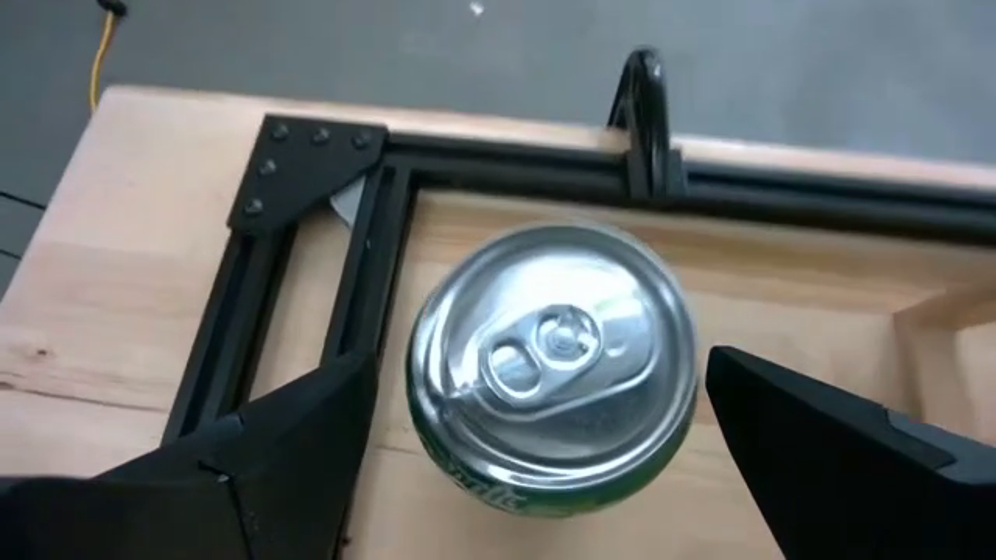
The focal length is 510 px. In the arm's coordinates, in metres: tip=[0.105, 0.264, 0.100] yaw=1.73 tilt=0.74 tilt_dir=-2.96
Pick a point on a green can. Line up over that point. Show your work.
Green can: at (548, 371)
Spot straight below the gripper: (547, 372)
Offset right in the picture ≈ 0.000 m
Offset up in the picture ≈ 0.000 m
Picture right, in the arm's axes = (cos(yaw), sin(yaw)) = (cos(1.73), sin(1.73)) = (-0.159, 0.987)
Picture up, in the arm's axes = (-sin(yaw), cos(yaw)) = (-0.987, -0.159)
Move = offset right × picture right + offset up × picture up = 0.000 × (-0.159, 0.987) + 0.000 × (-0.987, -0.159) = (0.000, 0.000) m
New position = tip + move = (0.105, 0.264) + (0.000, 0.000) = (0.105, 0.264) m
Distance to move = √(0.000² + 0.000²) = 0.000 m
Lined up already (within 0.02 m)? 0.000 < 0.02, so yes
